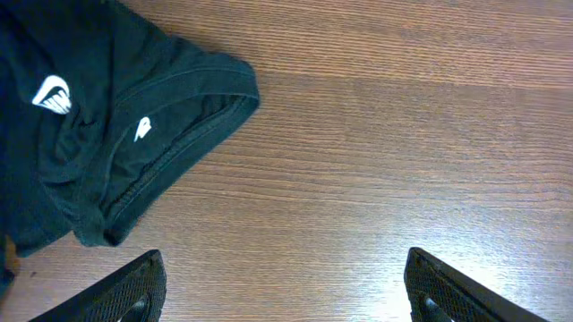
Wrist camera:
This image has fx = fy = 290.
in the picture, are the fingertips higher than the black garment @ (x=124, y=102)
No.
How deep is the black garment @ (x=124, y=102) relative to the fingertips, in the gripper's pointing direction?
About 124 mm.
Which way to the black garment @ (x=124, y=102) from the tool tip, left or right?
Should be left.
